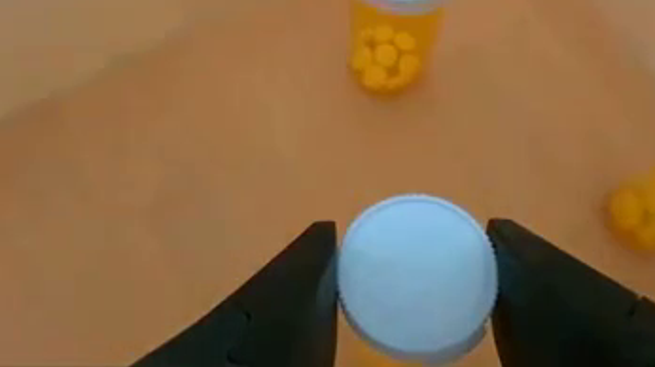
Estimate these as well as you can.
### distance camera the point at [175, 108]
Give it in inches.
7.0 in

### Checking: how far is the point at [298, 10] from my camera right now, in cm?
18.3 cm

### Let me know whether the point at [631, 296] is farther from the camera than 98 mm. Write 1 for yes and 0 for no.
0

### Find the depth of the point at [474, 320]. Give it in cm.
9.3 cm

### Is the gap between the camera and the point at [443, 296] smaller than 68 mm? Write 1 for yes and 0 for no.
0

